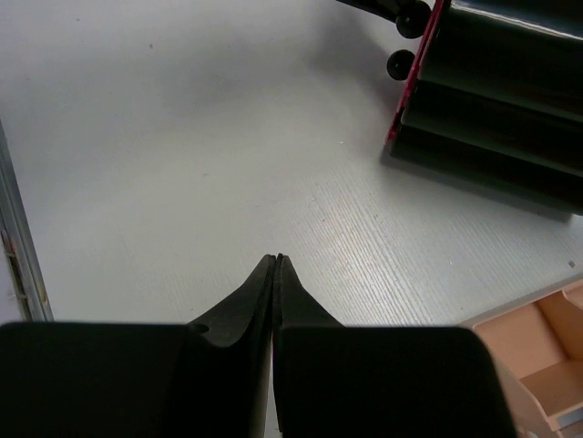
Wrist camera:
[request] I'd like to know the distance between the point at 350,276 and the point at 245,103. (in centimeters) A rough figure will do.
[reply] 23 centimeters
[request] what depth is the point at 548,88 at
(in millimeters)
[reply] 210 millimeters
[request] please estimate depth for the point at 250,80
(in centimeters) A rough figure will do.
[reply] 42 centimeters
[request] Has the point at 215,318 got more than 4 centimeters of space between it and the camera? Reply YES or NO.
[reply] YES
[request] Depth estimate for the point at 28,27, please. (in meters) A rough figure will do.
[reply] 0.48 meters
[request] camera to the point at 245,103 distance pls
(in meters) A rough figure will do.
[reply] 0.42 meters
